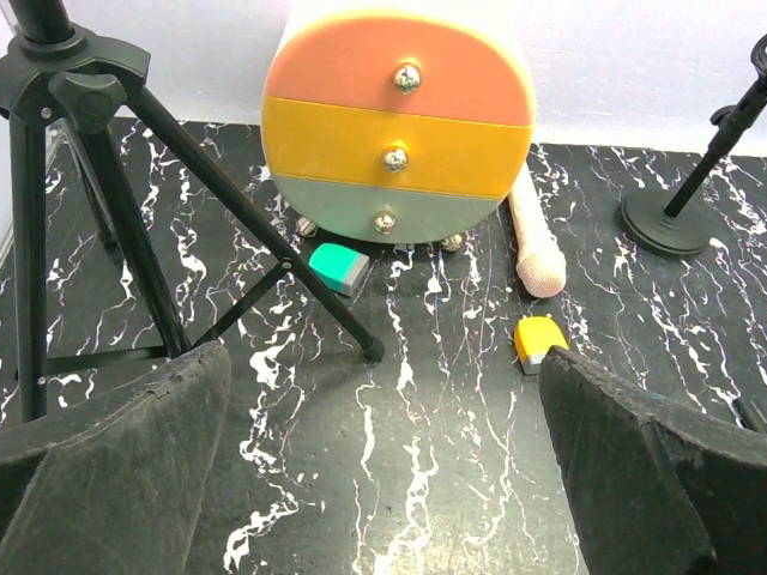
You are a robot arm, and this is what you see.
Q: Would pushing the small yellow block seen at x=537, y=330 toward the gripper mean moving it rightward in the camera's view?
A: no
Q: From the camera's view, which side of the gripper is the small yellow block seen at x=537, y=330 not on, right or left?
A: left
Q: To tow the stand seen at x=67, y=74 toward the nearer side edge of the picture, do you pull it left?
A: yes
